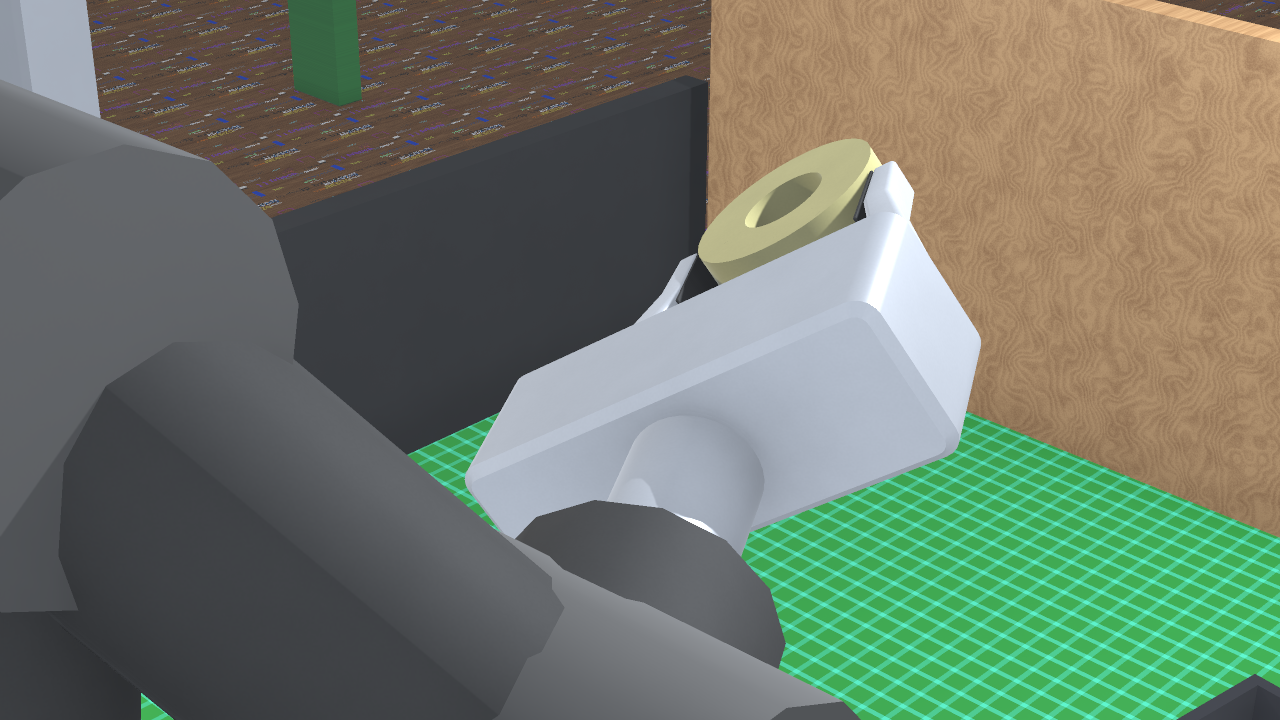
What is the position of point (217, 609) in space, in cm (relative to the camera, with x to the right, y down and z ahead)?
(-9.1, 5.4, 43.9)

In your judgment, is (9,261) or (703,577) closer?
(9,261)

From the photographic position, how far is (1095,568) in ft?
3.604

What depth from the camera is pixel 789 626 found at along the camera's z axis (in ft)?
3.441

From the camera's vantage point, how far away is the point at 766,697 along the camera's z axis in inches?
17.39

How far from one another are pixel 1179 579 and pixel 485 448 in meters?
0.572

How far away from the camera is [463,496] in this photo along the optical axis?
1.164 m

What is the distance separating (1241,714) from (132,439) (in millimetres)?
676

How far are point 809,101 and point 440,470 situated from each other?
32.4 centimetres

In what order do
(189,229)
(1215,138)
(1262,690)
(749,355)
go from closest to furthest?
(189,229)
(749,355)
(1262,690)
(1215,138)

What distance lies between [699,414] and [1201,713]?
1.488 ft

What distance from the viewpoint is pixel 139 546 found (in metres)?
0.437

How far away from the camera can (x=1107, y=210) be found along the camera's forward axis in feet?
3.727

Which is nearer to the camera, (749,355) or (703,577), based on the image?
(703,577)

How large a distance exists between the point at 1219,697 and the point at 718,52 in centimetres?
54.6

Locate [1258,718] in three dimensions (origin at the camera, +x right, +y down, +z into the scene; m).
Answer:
(0.294, 0.171, 0.970)

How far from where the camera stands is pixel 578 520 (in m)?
0.520

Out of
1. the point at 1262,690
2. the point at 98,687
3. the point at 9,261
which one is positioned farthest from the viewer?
the point at 1262,690

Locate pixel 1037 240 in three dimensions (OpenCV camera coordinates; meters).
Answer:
(0.229, -0.069, 1.177)

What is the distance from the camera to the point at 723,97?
4.317 feet

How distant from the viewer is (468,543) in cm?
46.6

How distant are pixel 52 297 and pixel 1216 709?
68.0cm
